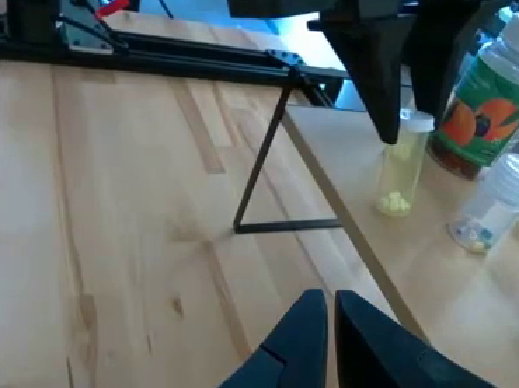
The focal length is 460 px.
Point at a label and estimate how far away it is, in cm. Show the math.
Pixel: (493, 107)
Edges: (463, 157), (510, 82)
Size in the image = √((510 - 463)² + (157 - 82)²) = 89 px
Real size ≈ 6.2 cm
Distance = focal length × real size / size in the image = 460 × 6.2 / 89 = 32.0 cm
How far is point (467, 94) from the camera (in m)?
0.337
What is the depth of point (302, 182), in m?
0.540
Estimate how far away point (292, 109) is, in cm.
35.1
